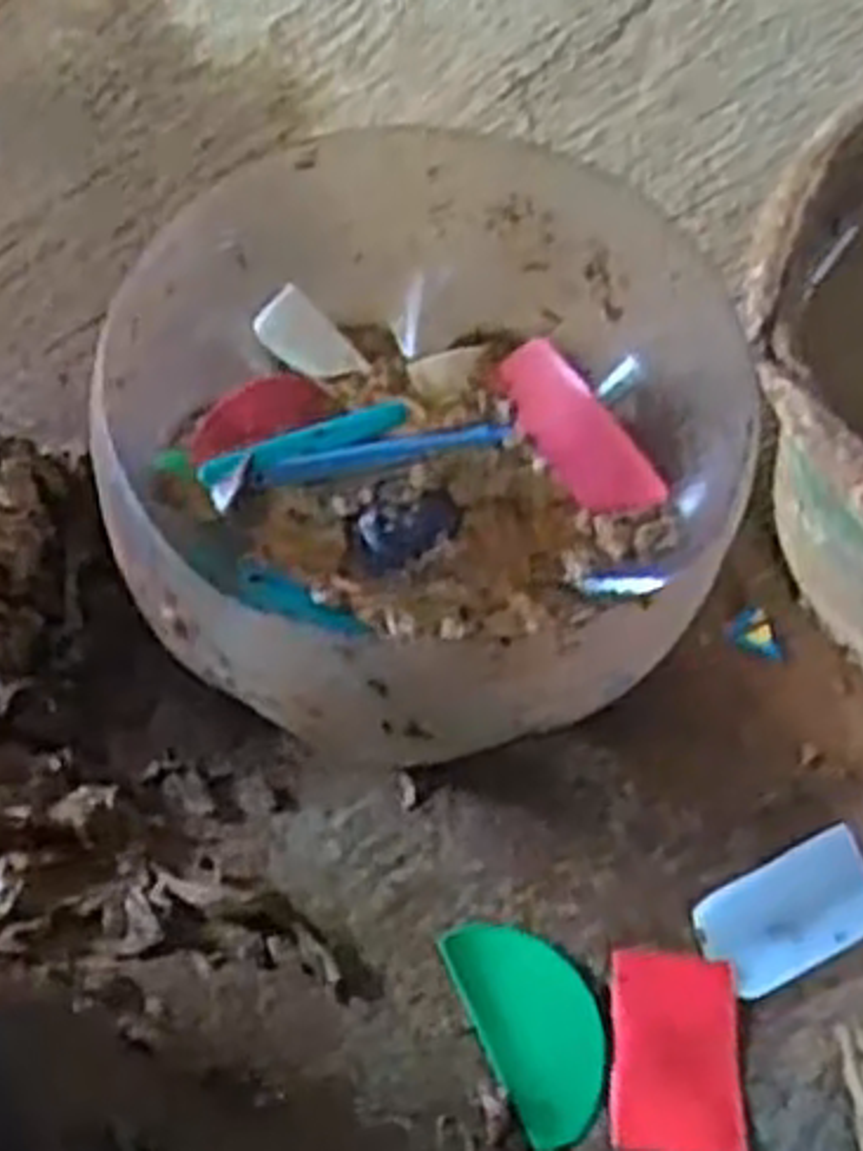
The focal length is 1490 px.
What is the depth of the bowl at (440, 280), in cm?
61.6
